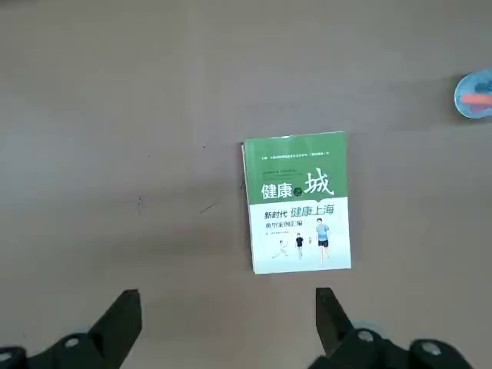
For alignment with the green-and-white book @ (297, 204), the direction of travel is right.
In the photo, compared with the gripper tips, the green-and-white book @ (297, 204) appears higher.
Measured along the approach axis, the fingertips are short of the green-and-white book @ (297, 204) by 0.364 metres.
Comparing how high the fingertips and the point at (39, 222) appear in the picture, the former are lower.
